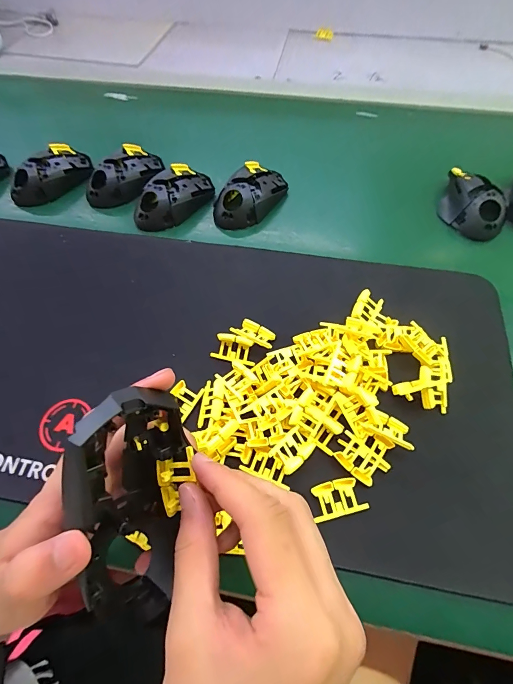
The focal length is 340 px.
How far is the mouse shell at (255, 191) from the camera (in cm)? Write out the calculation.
Opposite edges: (217, 227), (274, 170)
Physical span ≈ 10.6 cm
Apparent span = √((274 - 217)² + (227 - 170)²) = 81 px
Distance from the camera = focal length × physical span / apparent span = 340 × 10.6 / 81 = 44.5 cm
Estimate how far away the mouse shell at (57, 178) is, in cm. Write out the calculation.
Opposite edges: (13, 202), (86, 154)
Physical span ≈ 12.0 cm
Apparent span = √((86 - 13)² + (202 - 154)²) = 87 px
Distance from the camera = focal length × physical span / apparent span = 340 × 12.0 / 87 = 46.9 cm
